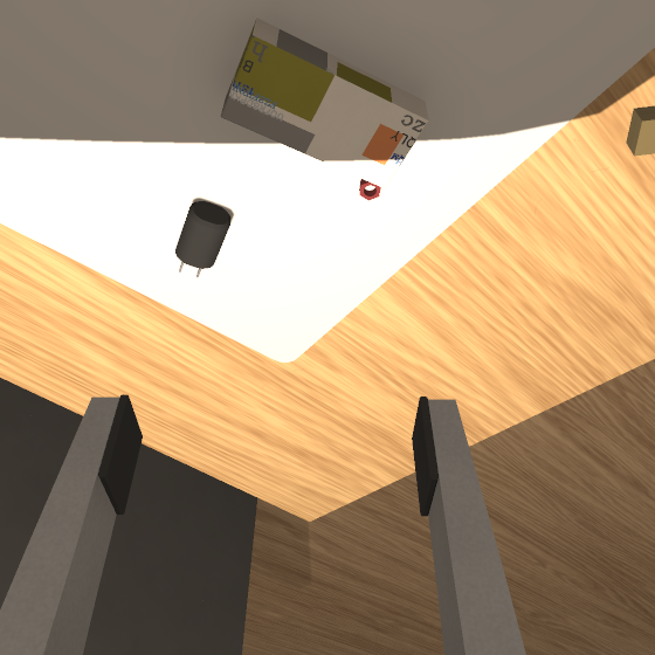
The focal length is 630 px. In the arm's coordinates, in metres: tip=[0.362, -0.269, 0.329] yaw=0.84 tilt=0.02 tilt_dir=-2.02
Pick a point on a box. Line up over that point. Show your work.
Box: at (323, 105)
Where the gripper would land: above the picture
Offset right in the picture ~ 0.007 m
Offset up in the picture ~ -0.048 m
Picture right, in the arm's axes = (cos(yaw), sin(yaw)) = (cos(0.84), sin(0.84)) = (0.667, 0.745)
Picture up, in the arm's axes = (-sin(yaw), cos(yaw)) = (-0.745, 0.667)
Move = offset right * picture right + offset up * picture up = 0.007 * (0.667, 0.745) + (-0.048) * (-0.745, 0.667) = (0.040, -0.027) m
Target = tip + move = (0.362, -0.269) + (0.040, -0.027) = (0.402, -0.296) m
Length of the move = sqrt(0.040**2 + (-0.027)**2) = 0.048 m
Lined up to begin with (within 0.02 m)? 0.048 >= 0.02, so no
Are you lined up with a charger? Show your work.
Charger: at (202, 235)
Where the gripper would land: above the picture
Offset right in the picture ~ -0.071 m
Offset up in the picture ~ -0.138 m
Picture right, in the arm's axes = (cos(yaw), sin(yaw)) = (cos(0.84), sin(0.84)) = (0.667, 0.745)
Picture up, in the arm's axes = (-sin(yaw), cos(yaw)) = (-0.745, 0.667)
Move = offset right * picture right + offset up * picture up = -0.071 * (0.667, 0.745) + (-0.138) * (-0.745, 0.667) = (0.055, -0.145) m
Target = tip + move = (0.362, -0.269) + (0.055, -0.145) = (0.417, -0.414) m
Length of the move = sqrt(0.055**2 + (-0.145)**2) = 0.155 m
Lined up (within 0.02 m)? 0.155 >= 0.02, so no
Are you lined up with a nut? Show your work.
Nut: at (369, 193)
Where the gripper would land: above the picture
Offset right in the picture ~ 0.036 m
Offset up in the picture ~ -0.118 m
Picture right, in the arm's axes = (cos(yaw), sin(yaw)) = (cos(0.84), sin(0.84)) = (0.667, 0.745)
Picture up, in the arm's axes = (-sin(yaw), cos(yaw)) = (-0.745, 0.667)
Move = offset right * picture right + offset up * picture up = 0.036 * (0.667, 0.745) + (-0.118) * (-0.745, 0.667) = (0.112, -0.052) m
Target = tip + move = (0.362, -0.269) + (0.112, -0.052) = (0.474, -0.321) m
Length of the move = sqrt(0.112**2 + (-0.052)**2) = 0.123 m
Lined up (within 0.02 m)? 0.123 >= 0.02, so no
